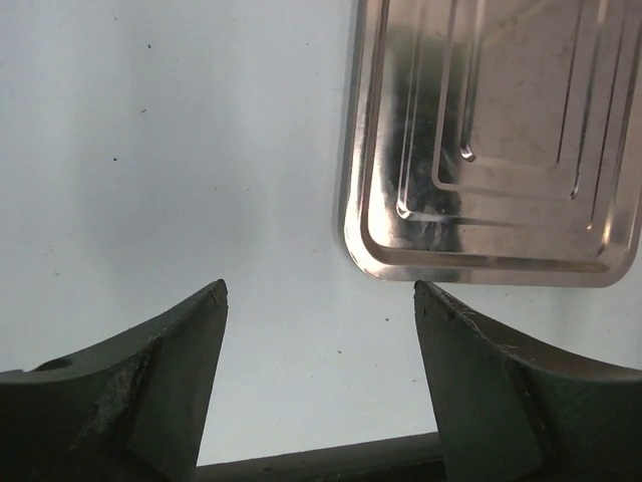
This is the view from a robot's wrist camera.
[INFO] left or right from the jaws to the tray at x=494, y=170: right
[INFO] TCP to the tray along tool axis: 5.3 inches
